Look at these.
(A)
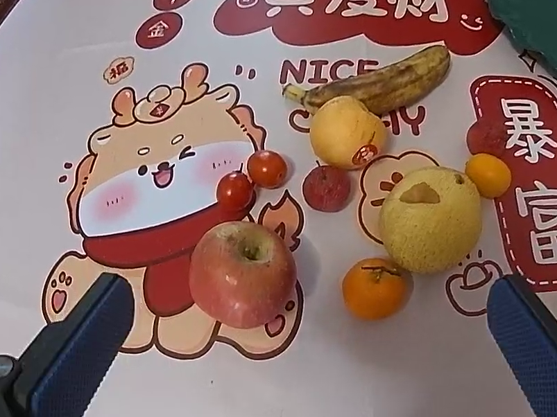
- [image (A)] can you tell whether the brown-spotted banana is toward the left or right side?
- Right.
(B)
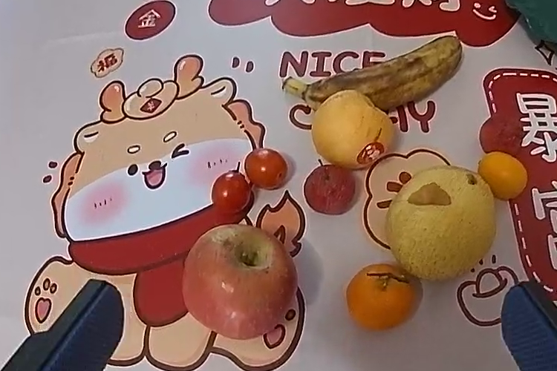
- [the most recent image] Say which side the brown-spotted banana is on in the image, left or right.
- Right.
